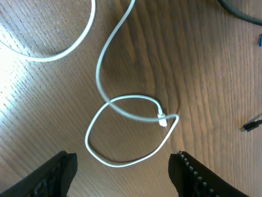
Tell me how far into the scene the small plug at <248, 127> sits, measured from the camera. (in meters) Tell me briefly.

The camera is separated from the small plug at <248, 127> by 0.278 m.

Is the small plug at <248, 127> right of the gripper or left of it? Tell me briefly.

Measured against the claw, the small plug at <248, 127> lies right.

